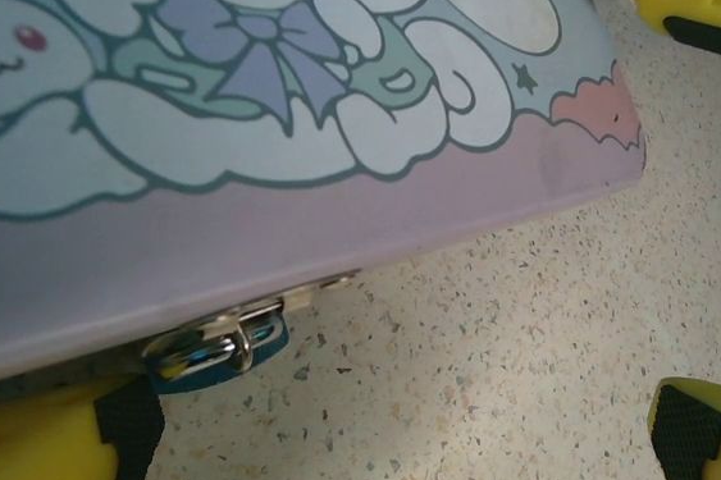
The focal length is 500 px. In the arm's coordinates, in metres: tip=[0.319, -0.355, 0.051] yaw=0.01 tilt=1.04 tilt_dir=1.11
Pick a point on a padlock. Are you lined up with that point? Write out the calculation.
Padlock: at (222, 342)
Going straight down, the gripper lands at: (305, 409)
Gap right in the picture ≈ -0.032 m
Gap up in the picture ≈ 0.009 m
Picture right, in the arm's axes = (cos(yaw), sin(yaw)) = (cos(0.01), sin(0.01)) = (1.000, 0.010)
Picture up, in the arm's axes = (-sin(yaw), cos(yaw)) = (-0.010, 1.000)
Move = gap right × picture right + gap up × picture up = -0.032 × (1.000, 0.010) + 0.009 × (-0.010, 1.000) = (-0.032, 0.009) m
Goal = tip + move = (0.319, -0.355) + (-0.032, 0.009) = (0.287, -0.346) m
Length of the move = √((-0.032)² + 0.009²) = 0.033 m
Lined up (within 0.02 m)? 0.033 ≥ 0.02, so no
